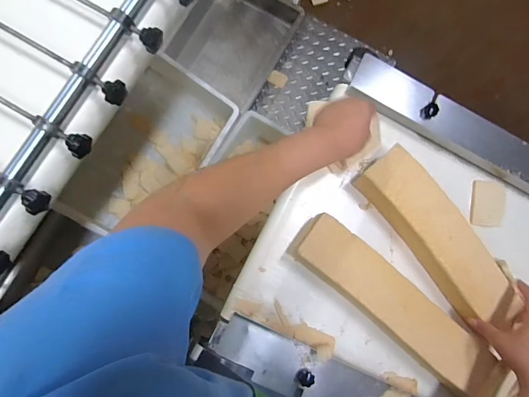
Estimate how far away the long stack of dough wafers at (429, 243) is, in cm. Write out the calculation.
Edges: (376, 160), (507, 322)
True size: about 32.6 cm
Size in the image = sqrt((507 - 376)^2 + (322 - 160)^2) = 208 px
Focal length: about 370 px
Depth = focal length * true size / size in the image = 370 * 32.6 / 208 = 58.0 cm
